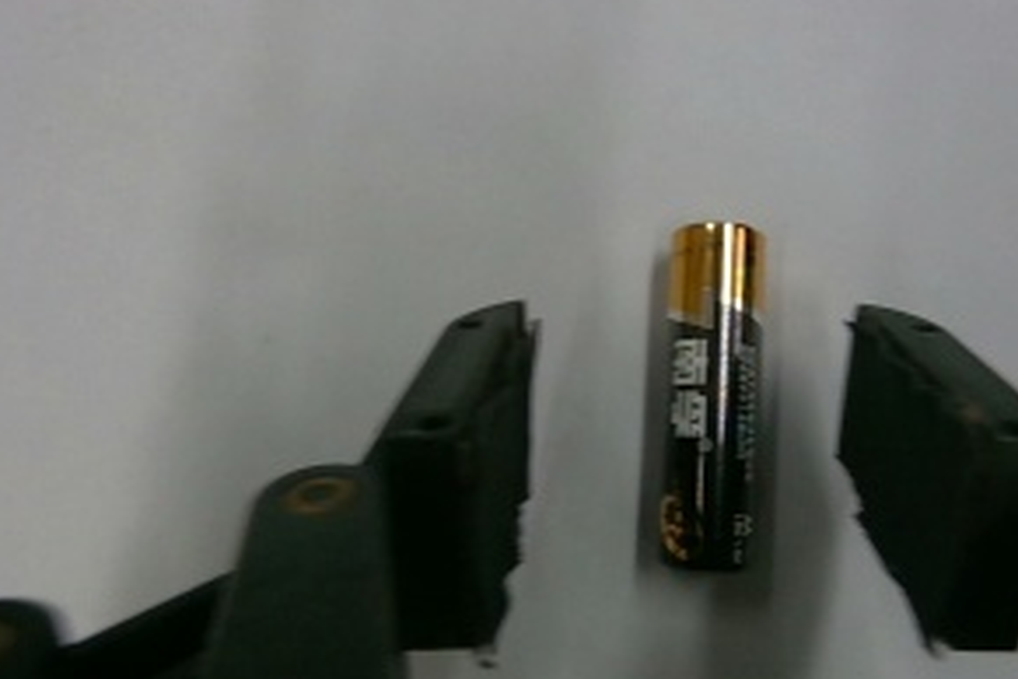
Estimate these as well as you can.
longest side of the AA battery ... 4.9 cm.
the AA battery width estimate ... 1.2 cm.
